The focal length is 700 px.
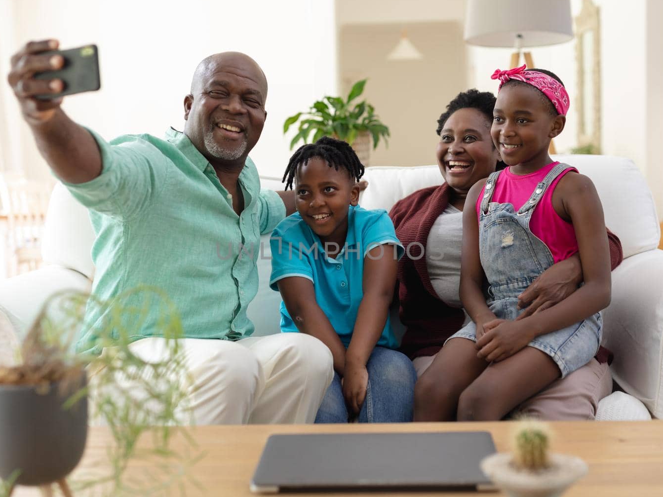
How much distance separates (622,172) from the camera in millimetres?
1912

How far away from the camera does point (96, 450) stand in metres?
0.94

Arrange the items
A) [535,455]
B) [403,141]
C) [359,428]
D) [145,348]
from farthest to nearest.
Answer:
[403,141]
[145,348]
[359,428]
[535,455]

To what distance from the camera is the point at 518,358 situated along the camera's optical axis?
4.74ft

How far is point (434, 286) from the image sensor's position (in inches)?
70.7

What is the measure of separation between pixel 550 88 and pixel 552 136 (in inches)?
4.7

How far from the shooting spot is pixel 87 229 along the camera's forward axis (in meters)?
1.90

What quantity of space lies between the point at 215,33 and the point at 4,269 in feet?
11.8

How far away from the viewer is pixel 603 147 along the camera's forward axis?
517 cm

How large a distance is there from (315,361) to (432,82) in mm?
8809

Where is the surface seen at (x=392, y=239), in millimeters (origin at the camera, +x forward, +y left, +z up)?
(1694, -146, 23)

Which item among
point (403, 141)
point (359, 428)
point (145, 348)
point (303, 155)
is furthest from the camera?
point (403, 141)

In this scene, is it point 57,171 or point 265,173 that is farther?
point 265,173

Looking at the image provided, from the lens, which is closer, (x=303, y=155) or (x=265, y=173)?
(x=303, y=155)

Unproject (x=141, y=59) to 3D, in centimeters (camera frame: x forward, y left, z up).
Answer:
(777, 210, 209)

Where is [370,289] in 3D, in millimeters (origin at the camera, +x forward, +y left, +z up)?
(1632, -91, -96)

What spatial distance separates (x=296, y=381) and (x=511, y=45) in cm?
224

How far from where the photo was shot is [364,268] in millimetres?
1703

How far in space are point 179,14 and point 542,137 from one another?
22.5 feet

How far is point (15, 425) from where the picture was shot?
2.14 ft

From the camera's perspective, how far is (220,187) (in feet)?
5.39

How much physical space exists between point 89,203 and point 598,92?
15.2 feet

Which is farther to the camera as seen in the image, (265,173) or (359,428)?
(265,173)
